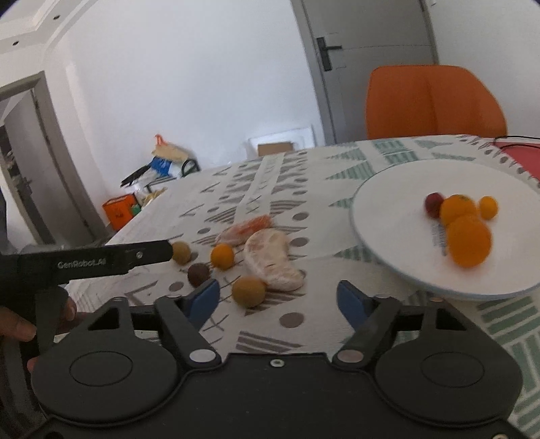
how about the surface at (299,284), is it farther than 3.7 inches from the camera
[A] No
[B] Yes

B

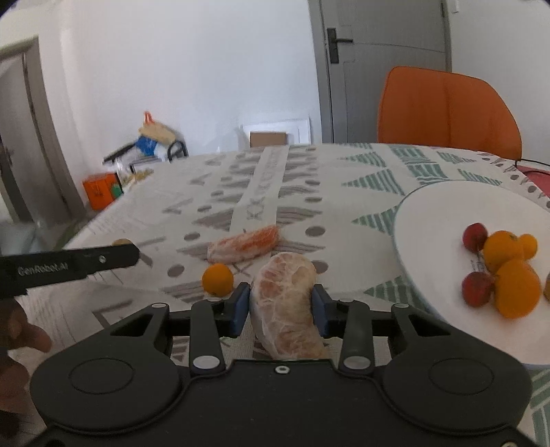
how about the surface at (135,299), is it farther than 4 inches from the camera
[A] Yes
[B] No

A

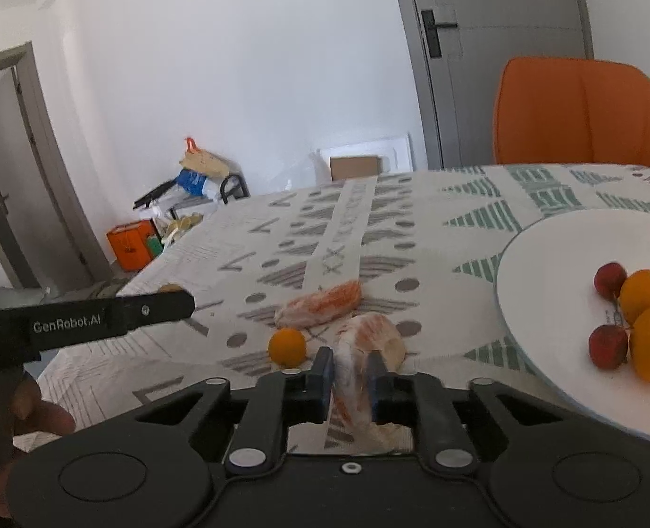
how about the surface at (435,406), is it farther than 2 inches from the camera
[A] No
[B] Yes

B

